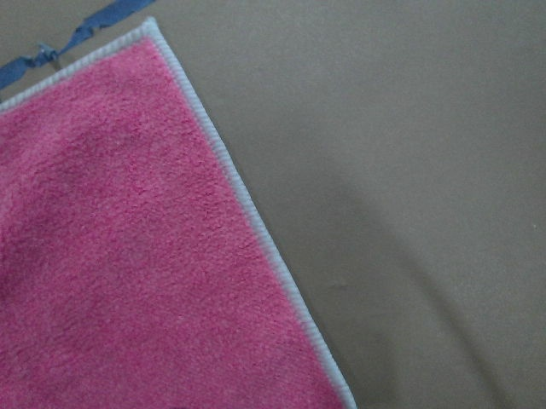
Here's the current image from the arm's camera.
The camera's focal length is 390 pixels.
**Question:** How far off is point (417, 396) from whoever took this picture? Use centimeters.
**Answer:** ~17.4 cm

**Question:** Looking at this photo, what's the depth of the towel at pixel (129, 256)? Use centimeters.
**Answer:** ~18.3 cm

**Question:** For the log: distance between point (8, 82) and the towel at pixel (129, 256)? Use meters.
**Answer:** ~0.108 m

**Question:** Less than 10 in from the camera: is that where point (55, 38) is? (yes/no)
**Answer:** yes

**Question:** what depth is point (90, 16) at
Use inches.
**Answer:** ~7.7 in

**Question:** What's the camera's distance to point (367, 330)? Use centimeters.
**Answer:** ~17.7 cm

